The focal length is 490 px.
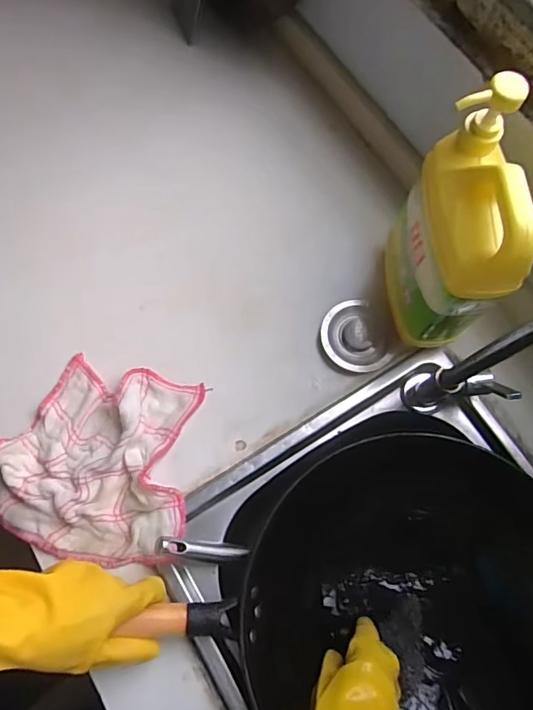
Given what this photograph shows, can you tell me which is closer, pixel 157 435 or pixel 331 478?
pixel 157 435

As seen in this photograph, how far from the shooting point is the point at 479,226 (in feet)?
1.296

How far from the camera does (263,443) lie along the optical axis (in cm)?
52.1

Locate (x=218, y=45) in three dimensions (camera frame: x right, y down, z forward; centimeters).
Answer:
(-6.7, -42.8, 68.2)

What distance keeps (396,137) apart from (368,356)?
0.966 ft

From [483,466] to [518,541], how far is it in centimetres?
8.3

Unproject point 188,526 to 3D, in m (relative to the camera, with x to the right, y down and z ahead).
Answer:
(-0.077, 0.171, 0.493)

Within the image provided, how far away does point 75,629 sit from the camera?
38.3 cm

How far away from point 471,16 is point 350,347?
330 mm

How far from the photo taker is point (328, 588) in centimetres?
55.8

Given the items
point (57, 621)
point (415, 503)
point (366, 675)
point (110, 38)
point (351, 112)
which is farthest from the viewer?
point (110, 38)

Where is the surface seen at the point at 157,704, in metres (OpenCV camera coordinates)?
(-0.099, 0.319, 0.450)

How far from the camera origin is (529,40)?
42.4 centimetres

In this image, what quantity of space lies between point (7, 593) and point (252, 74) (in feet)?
2.196

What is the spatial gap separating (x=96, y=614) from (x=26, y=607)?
0.053 meters

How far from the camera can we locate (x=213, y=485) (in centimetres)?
50.3

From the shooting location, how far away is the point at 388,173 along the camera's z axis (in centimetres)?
63.3

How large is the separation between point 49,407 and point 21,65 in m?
0.525

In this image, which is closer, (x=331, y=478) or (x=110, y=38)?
(x=331, y=478)

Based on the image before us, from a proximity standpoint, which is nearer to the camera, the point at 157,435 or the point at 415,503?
the point at 157,435

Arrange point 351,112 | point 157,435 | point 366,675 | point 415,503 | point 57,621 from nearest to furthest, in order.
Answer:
1. point 57,621
2. point 366,675
3. point 157,435
4. point 415,503
5. point 351,112

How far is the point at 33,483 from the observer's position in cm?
49.4

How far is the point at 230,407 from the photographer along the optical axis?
21.70 inches
